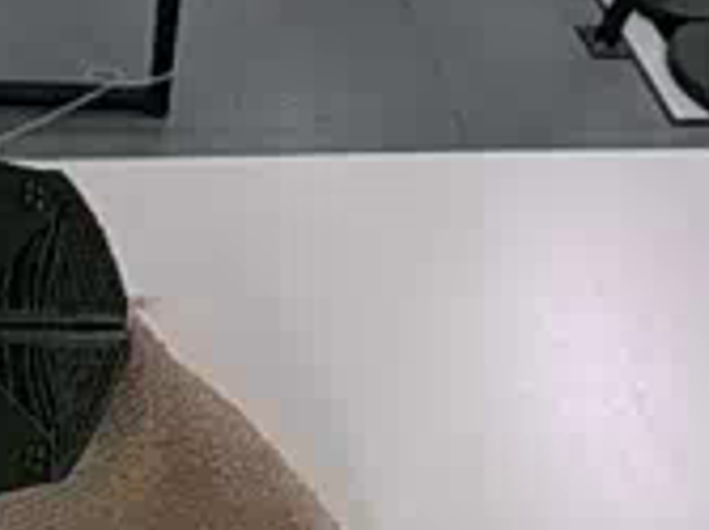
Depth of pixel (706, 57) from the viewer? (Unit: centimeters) Around 204.7 centimeters.
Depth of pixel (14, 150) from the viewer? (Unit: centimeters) Around 147.7 centimeters.
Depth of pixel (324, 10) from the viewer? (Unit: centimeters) Around 186.1 centimeters.
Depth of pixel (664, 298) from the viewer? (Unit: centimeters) Around 41.0 centimeters.
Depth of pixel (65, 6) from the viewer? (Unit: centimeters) Around 168.0 centimeters.
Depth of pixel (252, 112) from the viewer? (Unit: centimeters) Around 163.5 centimeters.
